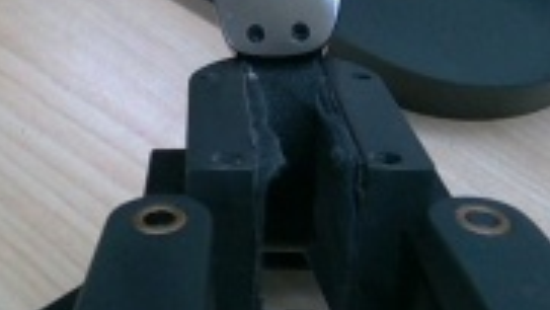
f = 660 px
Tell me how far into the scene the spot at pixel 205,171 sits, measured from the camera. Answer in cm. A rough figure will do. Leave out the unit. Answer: 8
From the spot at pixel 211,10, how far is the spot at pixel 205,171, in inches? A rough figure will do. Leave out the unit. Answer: 9
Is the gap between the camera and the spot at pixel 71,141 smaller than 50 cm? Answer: Yes.
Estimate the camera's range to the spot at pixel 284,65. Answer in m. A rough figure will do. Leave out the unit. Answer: 0.11
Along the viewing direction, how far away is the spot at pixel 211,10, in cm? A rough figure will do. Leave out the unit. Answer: 29
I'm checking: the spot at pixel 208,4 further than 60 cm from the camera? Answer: No.
